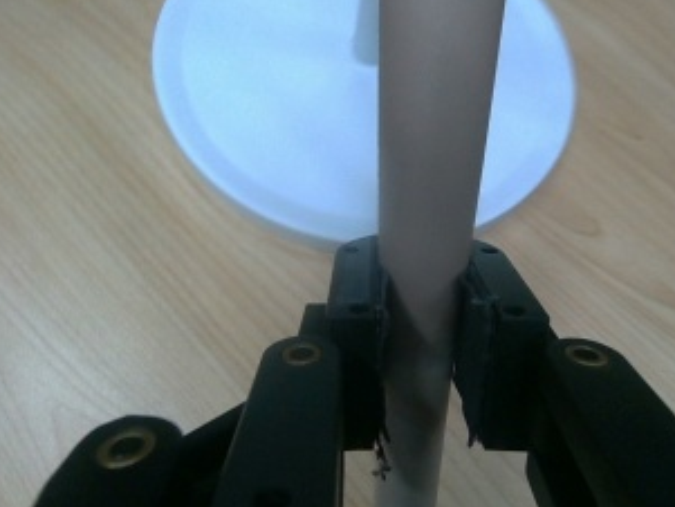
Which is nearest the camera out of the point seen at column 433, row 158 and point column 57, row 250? Closer: the point seen at column 433, row 158
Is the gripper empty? No
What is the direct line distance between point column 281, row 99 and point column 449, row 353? Close to 17.3 centimeters.
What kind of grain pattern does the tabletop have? Wood
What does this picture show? A black gripper holds a long, plain cylindrical object above a light-coloured table, with a pale round disc behind it.
